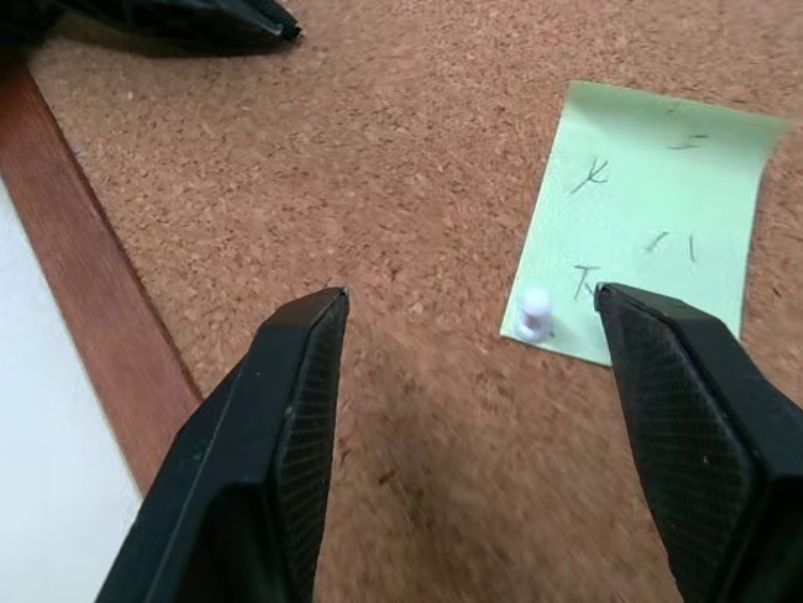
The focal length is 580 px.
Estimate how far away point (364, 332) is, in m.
0.13
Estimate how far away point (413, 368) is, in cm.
12.4
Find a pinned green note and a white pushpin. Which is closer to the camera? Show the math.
Pinned green note: pixel (648, 190), depth ≈ 14.4 cm
White pushpin: pixel (535, 311), depth ≈ 11.6 cm
Compare the depths: 11.6 < 14.4
Closer to the camera: white pushpin
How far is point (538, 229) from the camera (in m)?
0.14
